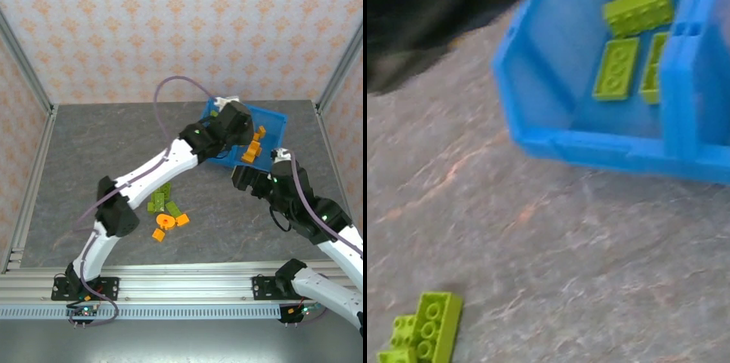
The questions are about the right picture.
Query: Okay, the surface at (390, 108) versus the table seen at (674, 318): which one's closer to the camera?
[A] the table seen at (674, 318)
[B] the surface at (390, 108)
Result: [A]
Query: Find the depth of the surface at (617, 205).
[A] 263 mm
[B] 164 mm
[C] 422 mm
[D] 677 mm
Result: [C]
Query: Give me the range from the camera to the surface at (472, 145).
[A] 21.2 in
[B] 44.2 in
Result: [A]
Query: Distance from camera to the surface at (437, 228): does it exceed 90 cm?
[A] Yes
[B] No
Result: [B]
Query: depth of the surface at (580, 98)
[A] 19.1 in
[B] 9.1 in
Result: [A]
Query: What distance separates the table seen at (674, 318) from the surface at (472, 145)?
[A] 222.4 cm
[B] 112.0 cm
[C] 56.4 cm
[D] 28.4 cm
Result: [D]
